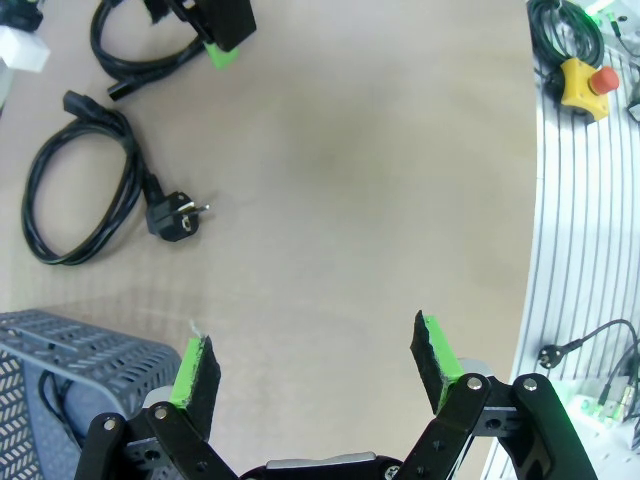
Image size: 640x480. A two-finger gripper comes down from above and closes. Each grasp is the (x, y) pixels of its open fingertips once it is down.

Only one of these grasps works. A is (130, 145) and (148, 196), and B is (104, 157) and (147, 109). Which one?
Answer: B

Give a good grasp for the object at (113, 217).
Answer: [[115, 181], [164, 158]]

